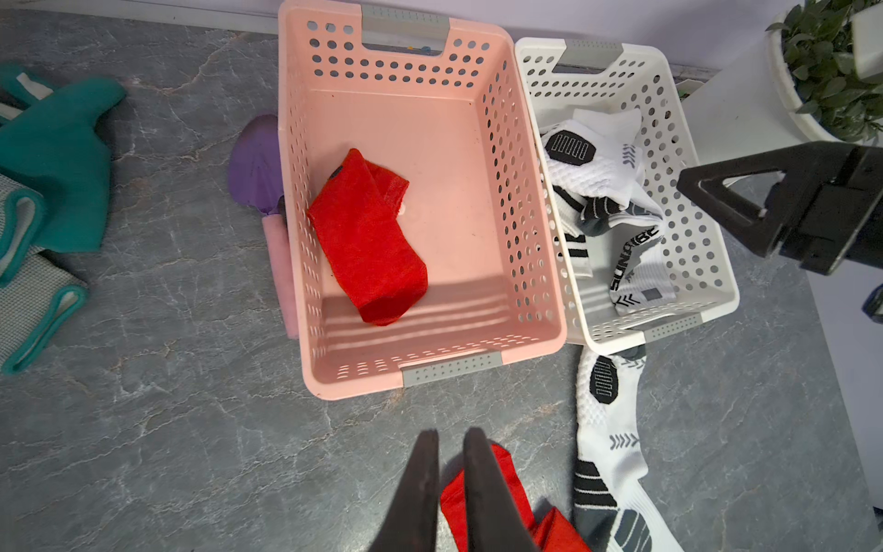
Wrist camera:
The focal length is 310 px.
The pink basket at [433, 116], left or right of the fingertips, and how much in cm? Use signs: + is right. -1.3
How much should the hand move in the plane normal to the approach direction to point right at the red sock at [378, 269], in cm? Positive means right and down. -6.1, 4.0
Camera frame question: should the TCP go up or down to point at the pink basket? up
